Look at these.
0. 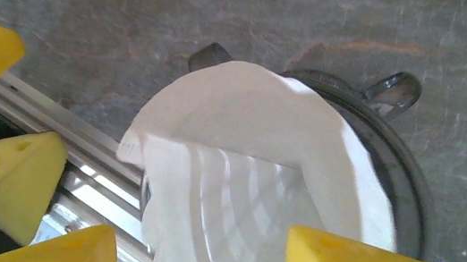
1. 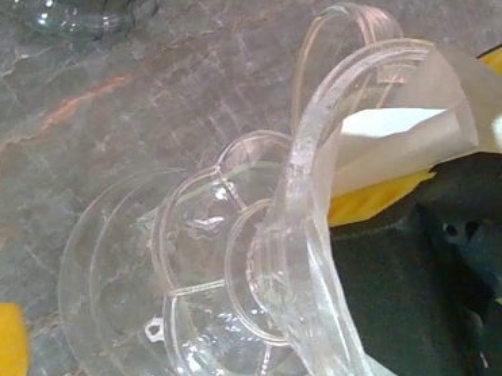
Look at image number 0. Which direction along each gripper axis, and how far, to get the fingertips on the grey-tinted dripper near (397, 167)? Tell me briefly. The fingertips need to go 64 mm right, 6 mm up and 26 mm forward.
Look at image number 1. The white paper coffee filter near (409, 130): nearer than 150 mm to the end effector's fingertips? Yes
